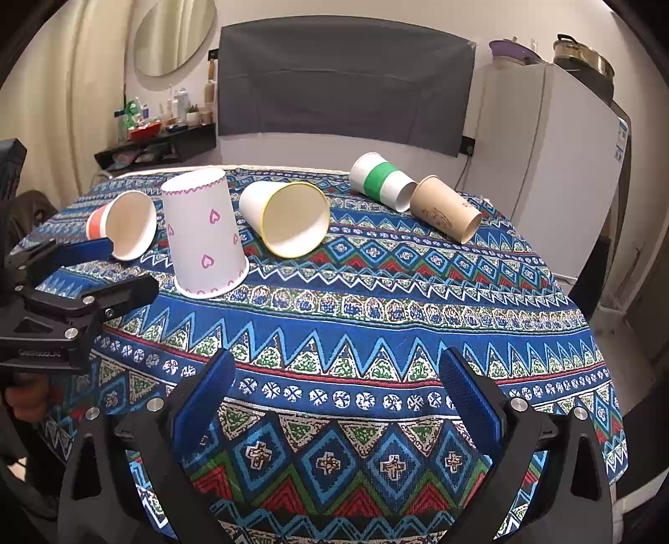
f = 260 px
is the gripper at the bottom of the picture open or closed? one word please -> open
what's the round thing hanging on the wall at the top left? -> it looks like a round mirror.
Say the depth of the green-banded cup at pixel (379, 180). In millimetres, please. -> 351 mm.
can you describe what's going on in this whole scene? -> a robot gripper with blue pads reaches toward a table covered in a blue patterned cloth, with several paper cups on it, most of them tipped over. another black gripper comes in from the left. behind the table there's a dark covered rectangle on the wall, a round mirror, a small shelf of bottles and a pale fridge-like cabinet.
